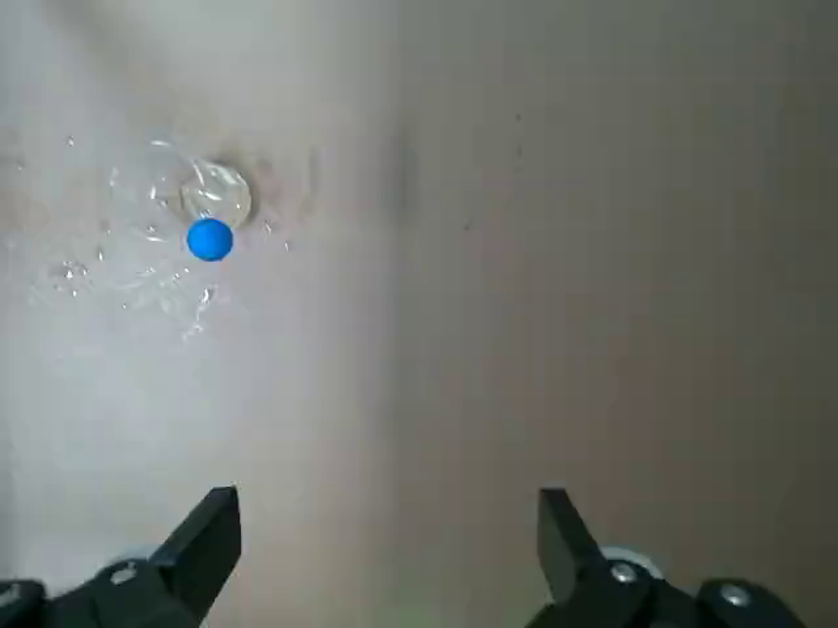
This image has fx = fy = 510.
To point the jaws dead-on at the blue bulb at (211,236), how much should they move horizontally and vertically in the gripper's own frame, in centimetres? Format: JSON Count left and down as positive.
Answer:
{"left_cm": 15.3, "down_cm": -8.9}
if the hand moves 31 cm straight ahead, does it still fall short of the blue bulb at (211,236)
Format: JSON
Answer:
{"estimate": false}
